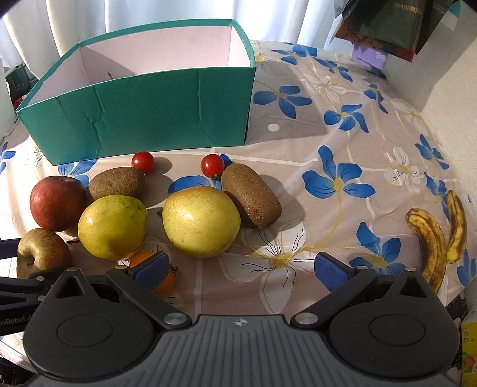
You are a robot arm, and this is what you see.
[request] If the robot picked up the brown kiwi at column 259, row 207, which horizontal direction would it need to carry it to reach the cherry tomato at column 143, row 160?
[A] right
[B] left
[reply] [B] left
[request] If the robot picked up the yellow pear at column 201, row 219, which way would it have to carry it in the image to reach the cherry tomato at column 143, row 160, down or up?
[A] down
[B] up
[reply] [B] up
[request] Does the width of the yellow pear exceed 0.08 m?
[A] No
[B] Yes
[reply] [A] No
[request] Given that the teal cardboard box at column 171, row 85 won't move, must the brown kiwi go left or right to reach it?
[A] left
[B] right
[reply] [A] left
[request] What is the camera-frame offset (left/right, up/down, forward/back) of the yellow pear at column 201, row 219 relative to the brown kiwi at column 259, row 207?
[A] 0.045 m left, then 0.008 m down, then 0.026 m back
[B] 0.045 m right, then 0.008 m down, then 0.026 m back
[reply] [A] 0.045 m left, then 0.008 m down, then 0.026 m back
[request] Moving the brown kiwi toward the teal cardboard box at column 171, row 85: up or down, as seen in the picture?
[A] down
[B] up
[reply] [B] up
